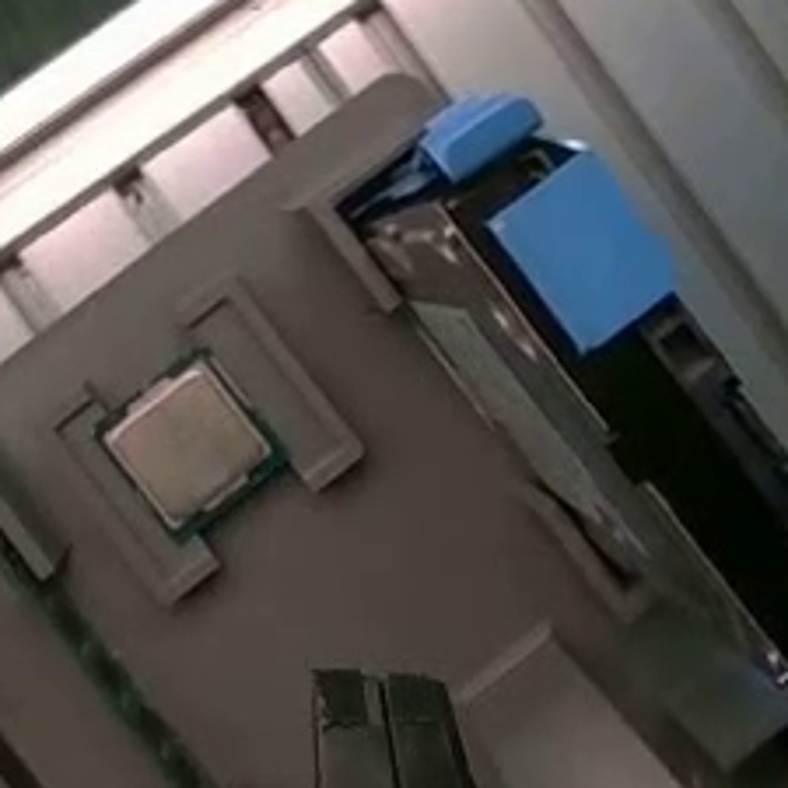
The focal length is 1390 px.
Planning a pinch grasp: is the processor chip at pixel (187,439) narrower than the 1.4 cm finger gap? No
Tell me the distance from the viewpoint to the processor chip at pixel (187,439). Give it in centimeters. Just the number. 35.3
